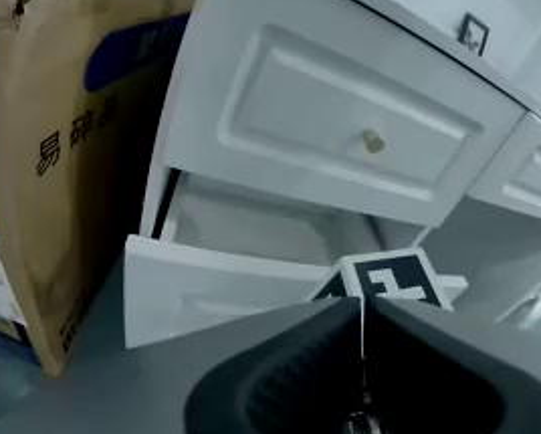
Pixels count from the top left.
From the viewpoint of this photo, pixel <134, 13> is 0.293 m away.
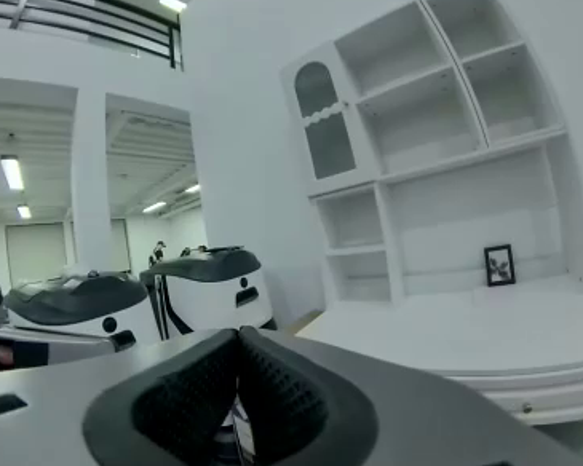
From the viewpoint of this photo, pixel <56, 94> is 1.034 m away.
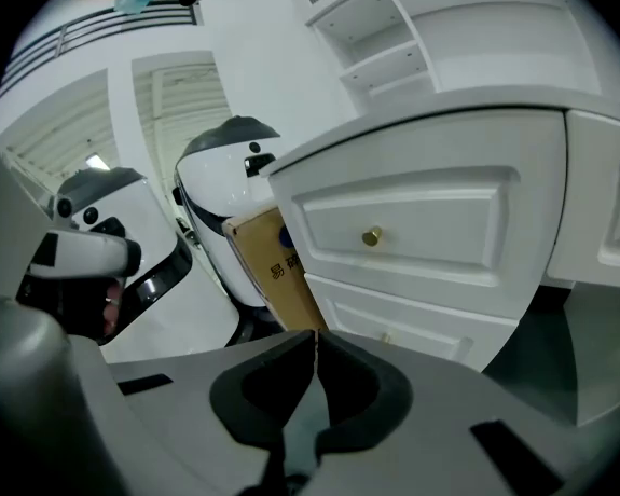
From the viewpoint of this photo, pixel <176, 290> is 0.496 m away.
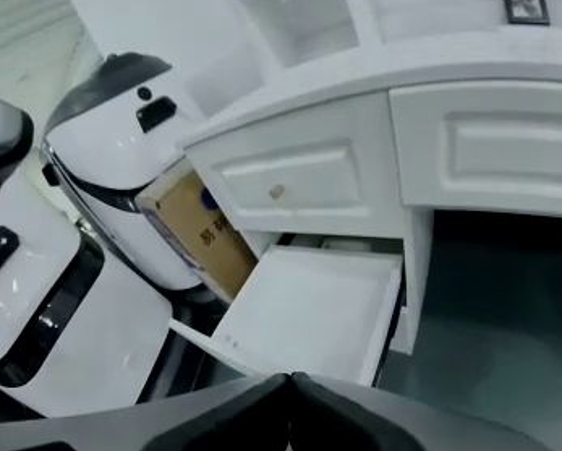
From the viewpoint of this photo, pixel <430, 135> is 0.239 m away.
